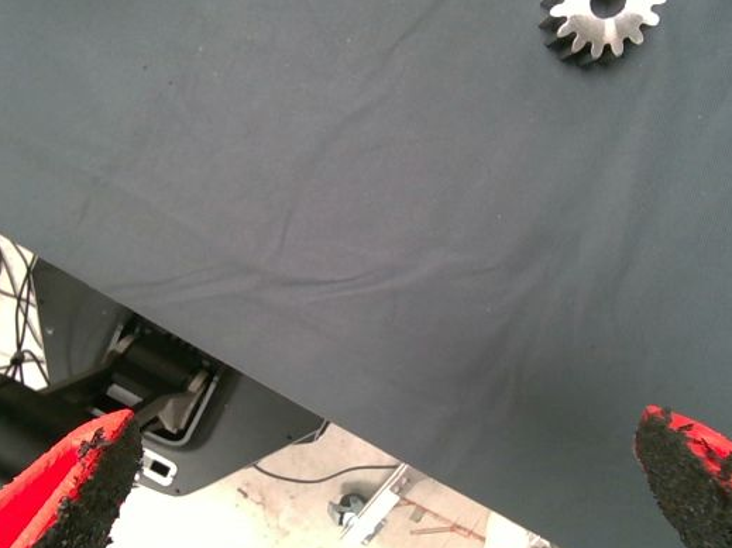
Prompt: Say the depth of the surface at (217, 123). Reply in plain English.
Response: The surface at (217, 123) sits about 31.1 cm away.

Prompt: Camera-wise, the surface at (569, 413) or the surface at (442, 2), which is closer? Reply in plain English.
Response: The closer one is the surface at (442, 2).

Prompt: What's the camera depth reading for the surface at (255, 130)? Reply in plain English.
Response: Close to 31.2 cm.

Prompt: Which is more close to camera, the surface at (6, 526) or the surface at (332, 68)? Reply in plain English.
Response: The surface at (6, 526) is in front.

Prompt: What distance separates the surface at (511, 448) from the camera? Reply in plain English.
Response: About 34.6 cm from the camera.

